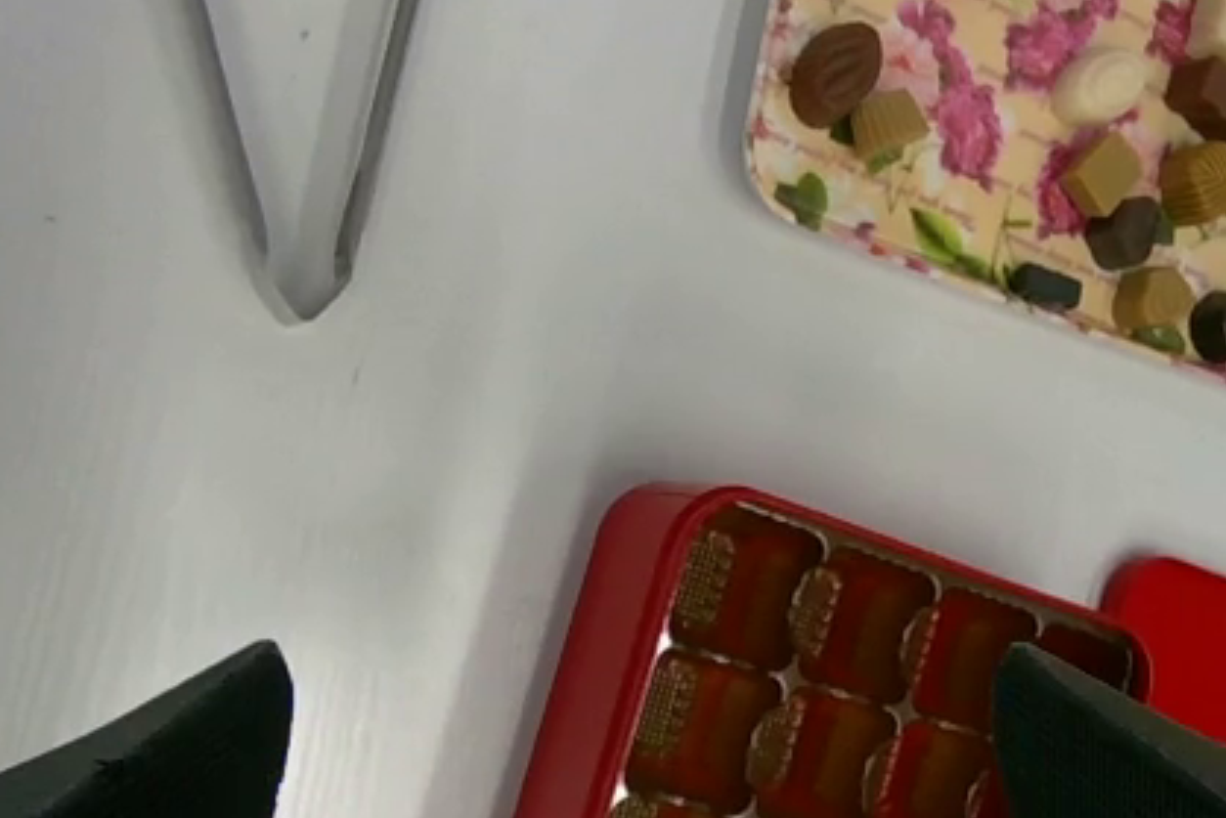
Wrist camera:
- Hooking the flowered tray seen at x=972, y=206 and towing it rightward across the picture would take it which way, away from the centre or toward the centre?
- away from the centre
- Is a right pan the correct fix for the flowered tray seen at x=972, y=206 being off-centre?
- yes
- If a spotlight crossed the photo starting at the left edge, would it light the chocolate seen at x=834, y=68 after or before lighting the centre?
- after
